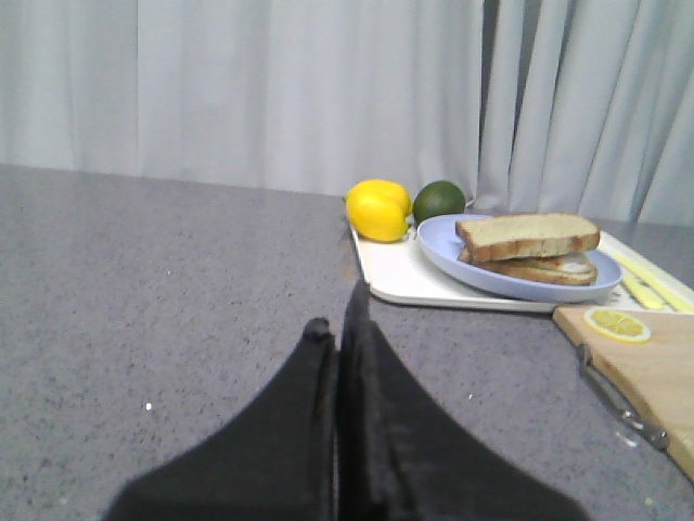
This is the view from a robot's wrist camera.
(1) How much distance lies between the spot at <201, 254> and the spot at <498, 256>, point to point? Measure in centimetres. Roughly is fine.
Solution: About 31 centimetres apart.
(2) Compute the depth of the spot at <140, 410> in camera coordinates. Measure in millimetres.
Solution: 345 millimetres, roughly.
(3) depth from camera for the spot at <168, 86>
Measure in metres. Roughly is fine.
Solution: Somewhere near 0.76 metres.
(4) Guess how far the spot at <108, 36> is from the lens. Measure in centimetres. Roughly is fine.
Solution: 73 centimetres from the camera.
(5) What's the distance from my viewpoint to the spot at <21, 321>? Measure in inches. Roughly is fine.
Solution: 17 inches, roughly.
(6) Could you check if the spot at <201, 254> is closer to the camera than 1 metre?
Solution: Yes.
